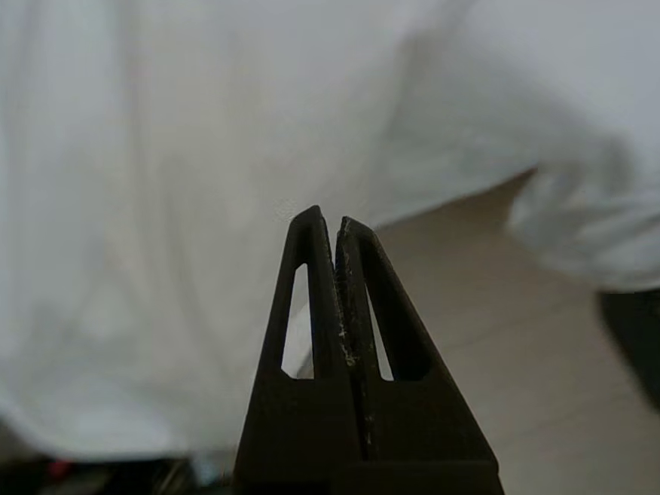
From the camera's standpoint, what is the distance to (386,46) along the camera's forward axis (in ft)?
1.086

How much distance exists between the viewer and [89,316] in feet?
1.197

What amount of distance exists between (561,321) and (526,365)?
0.110m

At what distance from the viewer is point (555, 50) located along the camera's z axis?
0.323 meters

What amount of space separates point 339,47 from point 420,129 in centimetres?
9.9

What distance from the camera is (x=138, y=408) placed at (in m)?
0.417

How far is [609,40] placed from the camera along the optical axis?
13.00 inches

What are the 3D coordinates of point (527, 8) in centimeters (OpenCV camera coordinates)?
(12.6, -15.3, 31.9)

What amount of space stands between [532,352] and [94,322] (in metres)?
0.847

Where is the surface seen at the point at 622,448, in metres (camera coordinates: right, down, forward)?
(0.562, 0.388, 0.959)

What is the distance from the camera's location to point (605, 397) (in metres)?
0.967

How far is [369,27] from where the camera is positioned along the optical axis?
0.324m

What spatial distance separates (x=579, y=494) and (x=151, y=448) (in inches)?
34.82

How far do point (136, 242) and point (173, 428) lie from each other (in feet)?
0.615

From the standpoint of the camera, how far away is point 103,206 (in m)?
0.338

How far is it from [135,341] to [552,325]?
2.751ft

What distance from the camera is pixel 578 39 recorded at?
0.326m

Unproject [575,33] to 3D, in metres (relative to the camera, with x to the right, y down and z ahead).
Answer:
(0.159, -0.139, 0.325)
